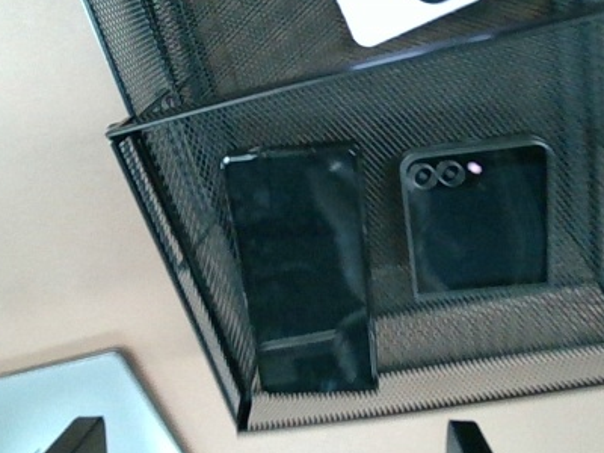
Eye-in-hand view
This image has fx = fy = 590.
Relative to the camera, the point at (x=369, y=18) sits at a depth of 31cm.
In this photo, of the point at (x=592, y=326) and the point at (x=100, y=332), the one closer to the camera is the point at (x=592, y=326).
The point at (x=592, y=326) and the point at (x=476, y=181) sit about 14cm from each other.
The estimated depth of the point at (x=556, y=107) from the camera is 39cm.
